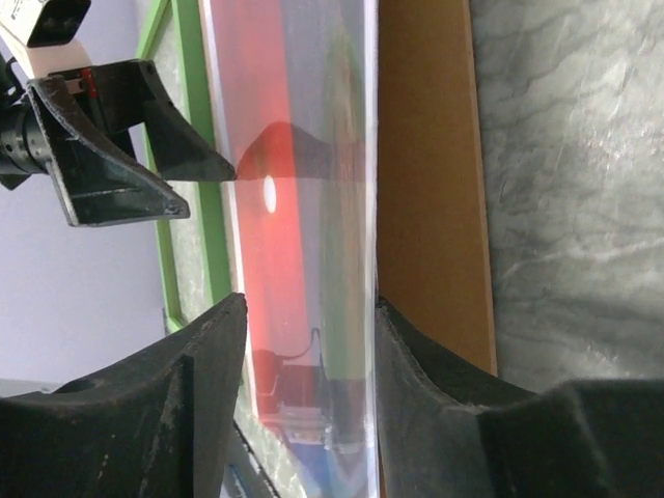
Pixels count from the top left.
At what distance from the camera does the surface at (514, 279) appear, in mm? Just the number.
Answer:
152
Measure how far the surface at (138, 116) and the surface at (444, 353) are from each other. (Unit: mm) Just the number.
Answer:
352
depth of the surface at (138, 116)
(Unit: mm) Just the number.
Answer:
365
